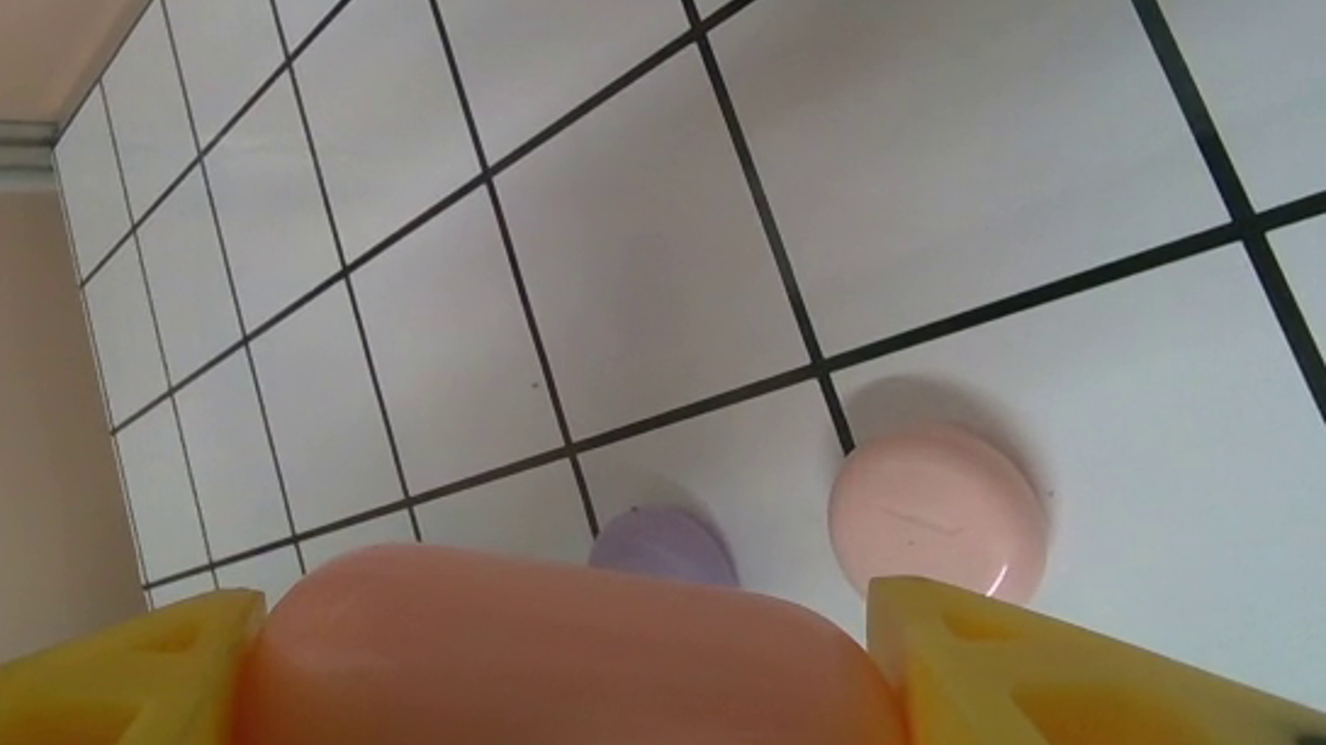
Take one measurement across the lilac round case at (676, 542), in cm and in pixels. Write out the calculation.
Real size: about 3.7 cm
Endpoints: (603, 531), (728, 550)
Apparent size = sqrt((728 - 603)^2 + (550 - 531)^2) = 126 px
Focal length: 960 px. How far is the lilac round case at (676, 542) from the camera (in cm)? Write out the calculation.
Distance = focal length * real size / apparent size = 960 * 3.7 / 126 = 28.2 cm
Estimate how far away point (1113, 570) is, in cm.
20.7
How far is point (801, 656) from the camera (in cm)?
7.9
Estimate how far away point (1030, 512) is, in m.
0.208
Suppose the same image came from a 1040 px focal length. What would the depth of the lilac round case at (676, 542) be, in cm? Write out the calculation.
Distance = focal length * real size / apparent size = 1040 * 3.7 / 126 = 30.5 cm
